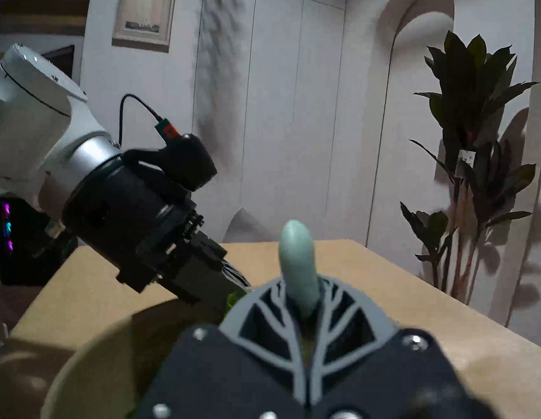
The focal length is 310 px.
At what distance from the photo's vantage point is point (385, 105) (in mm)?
2275

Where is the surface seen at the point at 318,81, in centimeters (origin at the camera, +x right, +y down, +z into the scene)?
(38.8, -107.3, 246.9)

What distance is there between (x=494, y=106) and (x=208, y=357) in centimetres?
142.7

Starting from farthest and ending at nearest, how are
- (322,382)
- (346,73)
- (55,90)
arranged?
(346,73) > (55,90) > (322,382)

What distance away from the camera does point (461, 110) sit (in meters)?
1.155

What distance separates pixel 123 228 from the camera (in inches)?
8.48

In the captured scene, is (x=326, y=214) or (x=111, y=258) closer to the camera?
(x=111, y=258)

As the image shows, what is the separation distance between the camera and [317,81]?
2.470 metres

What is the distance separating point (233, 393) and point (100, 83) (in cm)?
245.8

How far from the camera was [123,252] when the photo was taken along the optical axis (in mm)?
216

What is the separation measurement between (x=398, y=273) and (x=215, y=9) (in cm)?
234.6

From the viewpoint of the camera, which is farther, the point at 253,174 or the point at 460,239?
the point at 253,174

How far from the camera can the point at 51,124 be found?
218 millimetres

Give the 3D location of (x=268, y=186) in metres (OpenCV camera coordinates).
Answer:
(-0.027, -0.181, 2.518)

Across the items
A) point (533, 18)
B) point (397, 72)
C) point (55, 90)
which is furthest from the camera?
point (397, 72)

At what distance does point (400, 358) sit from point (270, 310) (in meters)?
0.045

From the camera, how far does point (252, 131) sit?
2394mm

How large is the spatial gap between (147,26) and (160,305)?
2.390 metres

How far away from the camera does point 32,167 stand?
223 mm

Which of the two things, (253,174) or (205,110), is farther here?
(253,174)

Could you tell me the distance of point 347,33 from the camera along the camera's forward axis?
242.5cm

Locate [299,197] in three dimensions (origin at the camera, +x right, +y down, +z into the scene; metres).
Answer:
(0.238, -0.092, 2.619)

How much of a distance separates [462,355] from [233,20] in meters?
2.506
